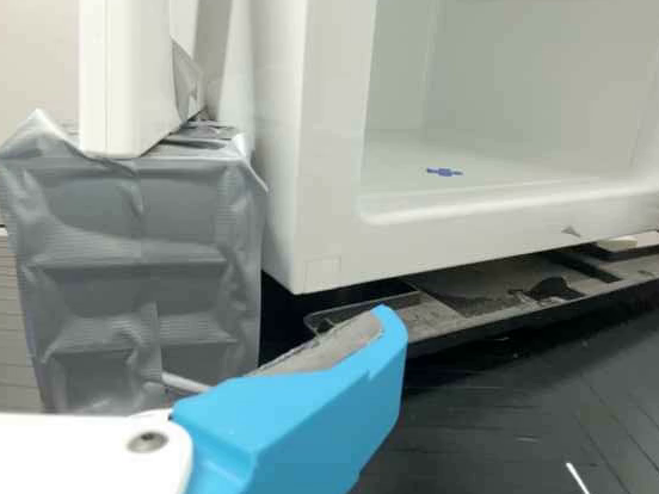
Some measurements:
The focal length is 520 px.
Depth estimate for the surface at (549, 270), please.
Estimated at 356 millimetres.
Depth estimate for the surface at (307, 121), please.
Estimated at 216 millimetres.
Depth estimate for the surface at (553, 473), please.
Estimated at 200 millimetres.
